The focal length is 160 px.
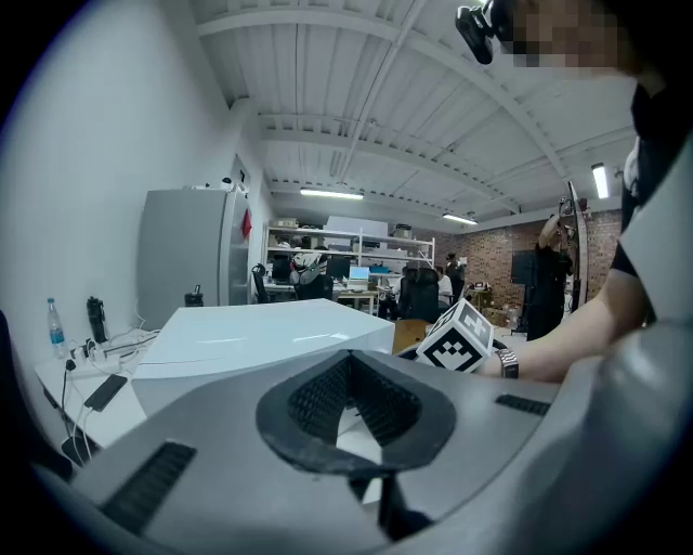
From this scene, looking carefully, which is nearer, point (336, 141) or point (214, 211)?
point (214, 211)

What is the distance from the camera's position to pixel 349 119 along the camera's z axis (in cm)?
154.8

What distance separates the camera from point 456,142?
161.8 cm

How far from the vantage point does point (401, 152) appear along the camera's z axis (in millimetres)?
2037

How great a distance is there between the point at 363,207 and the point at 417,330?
11.203ft

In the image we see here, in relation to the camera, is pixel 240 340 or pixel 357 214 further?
pixel 357 214

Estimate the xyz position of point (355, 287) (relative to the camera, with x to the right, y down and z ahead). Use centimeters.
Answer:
(14.3, 28.1, 276.3)

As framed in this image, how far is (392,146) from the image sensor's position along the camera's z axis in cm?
199.6

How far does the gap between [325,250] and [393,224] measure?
1920 mm

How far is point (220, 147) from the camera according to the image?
1.065 m

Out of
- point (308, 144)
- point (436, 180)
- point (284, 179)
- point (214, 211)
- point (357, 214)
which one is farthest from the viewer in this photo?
point (357, 214)

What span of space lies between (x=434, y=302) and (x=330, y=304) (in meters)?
1.485

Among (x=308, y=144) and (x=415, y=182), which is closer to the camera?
(x=308, y=144)

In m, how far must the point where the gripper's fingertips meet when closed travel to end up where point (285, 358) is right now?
0.138

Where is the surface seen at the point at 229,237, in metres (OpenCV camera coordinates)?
(-0.567, -0.160, 0.678)

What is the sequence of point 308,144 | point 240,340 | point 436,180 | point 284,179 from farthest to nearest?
1. point 284,179
2. point 436,180
3. point 308,144
4. point 240,340

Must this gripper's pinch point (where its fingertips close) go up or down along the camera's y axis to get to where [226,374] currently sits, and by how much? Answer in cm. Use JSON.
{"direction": "down", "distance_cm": 6.5}

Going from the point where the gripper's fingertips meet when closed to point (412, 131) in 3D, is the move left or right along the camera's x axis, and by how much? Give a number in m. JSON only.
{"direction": "right", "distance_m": 0.819}

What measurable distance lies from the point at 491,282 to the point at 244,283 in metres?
5.252

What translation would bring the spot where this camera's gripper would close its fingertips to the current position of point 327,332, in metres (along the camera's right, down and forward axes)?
(-0.045, 0.061, 0.185)

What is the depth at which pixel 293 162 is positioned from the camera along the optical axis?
246.9cm

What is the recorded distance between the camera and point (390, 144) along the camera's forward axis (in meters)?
1.952

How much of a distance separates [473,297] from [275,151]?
225.52 inches

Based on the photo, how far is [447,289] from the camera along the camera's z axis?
264.5cm

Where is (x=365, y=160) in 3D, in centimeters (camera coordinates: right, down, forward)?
(30.2, -183.7, 241.5)

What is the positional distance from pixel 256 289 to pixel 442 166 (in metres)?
3.581

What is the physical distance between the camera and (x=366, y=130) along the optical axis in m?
1.734
